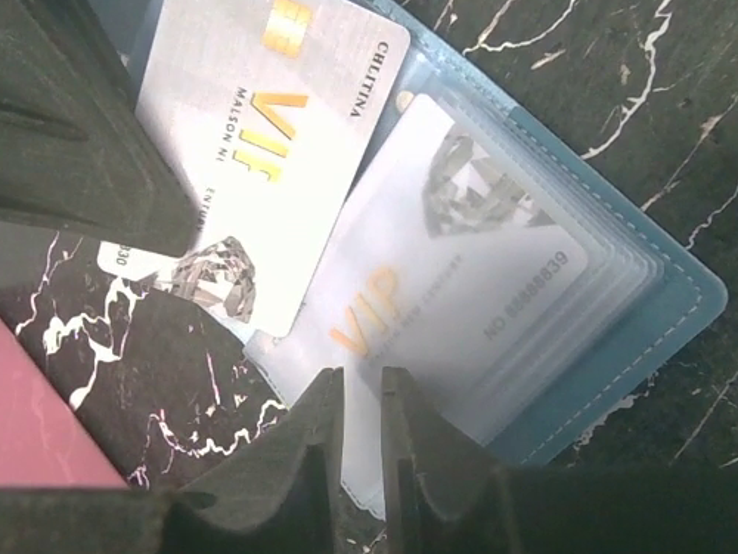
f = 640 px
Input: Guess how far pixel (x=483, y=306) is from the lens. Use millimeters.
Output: 137 millimeters
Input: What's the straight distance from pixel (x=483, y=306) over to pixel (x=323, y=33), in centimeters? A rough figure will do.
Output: 7 centimeters
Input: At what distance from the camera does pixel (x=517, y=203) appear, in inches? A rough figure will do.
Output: 5 inches
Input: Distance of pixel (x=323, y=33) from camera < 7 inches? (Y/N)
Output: Y
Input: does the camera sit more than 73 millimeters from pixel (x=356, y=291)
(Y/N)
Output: Y
